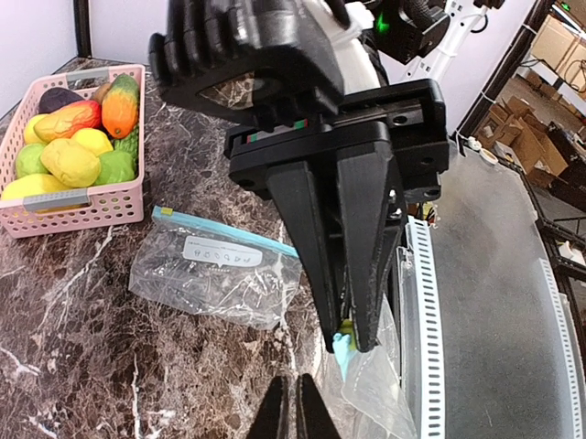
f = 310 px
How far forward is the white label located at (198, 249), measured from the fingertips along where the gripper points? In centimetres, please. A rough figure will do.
around 24 cm
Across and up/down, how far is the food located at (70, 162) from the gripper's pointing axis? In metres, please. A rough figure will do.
left by 0.23 m, up by 0.03 m
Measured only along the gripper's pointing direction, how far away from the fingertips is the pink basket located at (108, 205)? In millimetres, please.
around 237 mm
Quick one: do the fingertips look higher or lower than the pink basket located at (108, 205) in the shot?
lower
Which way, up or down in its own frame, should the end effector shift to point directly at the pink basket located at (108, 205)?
down
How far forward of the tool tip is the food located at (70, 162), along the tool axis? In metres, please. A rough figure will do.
around 0.21 m
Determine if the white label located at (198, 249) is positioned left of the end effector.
yes
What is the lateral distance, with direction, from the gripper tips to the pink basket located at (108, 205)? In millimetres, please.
left by 206 mm
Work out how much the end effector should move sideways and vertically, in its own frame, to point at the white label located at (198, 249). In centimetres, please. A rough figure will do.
left by 10 cm, down by 8 cm
